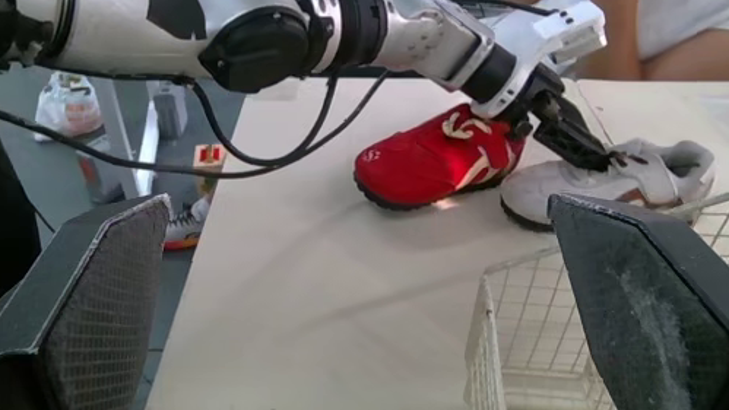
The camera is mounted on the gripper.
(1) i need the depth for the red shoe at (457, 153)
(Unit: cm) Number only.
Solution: 47.8
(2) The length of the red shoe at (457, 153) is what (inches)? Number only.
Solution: 5.2
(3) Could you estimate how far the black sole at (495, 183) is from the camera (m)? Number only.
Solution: 0.509
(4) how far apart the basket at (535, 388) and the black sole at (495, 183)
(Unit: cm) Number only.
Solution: 20.6
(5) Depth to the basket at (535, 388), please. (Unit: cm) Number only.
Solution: 35.2
